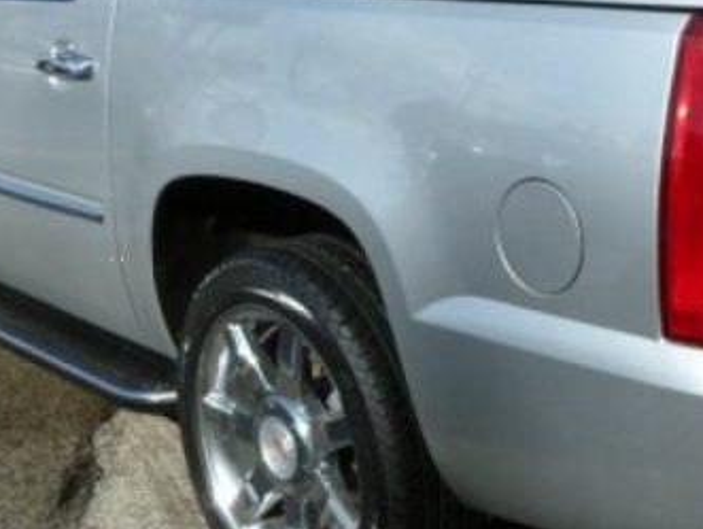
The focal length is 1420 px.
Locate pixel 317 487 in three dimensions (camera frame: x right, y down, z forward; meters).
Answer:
(-0.07, 0.47, 3.07)

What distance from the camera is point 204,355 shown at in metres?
3.26

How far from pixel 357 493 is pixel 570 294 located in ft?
2.79

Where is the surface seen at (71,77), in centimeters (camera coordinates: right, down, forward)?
(-68, -46, 354)

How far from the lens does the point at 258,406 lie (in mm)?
3196

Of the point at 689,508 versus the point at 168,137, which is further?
the point at 168,137

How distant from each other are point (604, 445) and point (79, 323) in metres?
1.97

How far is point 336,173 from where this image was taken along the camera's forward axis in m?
2.71

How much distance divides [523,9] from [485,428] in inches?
29.1

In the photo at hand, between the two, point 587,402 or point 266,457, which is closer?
point 587,402

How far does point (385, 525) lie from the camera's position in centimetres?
281

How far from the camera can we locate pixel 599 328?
231 cm

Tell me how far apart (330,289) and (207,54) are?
24.3 inches

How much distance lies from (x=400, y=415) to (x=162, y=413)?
3.10 ft

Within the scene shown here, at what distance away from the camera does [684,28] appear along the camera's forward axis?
215 centimetres

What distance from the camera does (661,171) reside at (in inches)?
85.7

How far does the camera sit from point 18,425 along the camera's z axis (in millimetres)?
4455

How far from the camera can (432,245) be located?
254cm

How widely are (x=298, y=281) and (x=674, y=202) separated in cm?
95

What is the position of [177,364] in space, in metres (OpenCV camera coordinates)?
(-0.41, 0.23, 3.48)

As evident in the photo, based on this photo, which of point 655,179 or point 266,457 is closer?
point 655,179
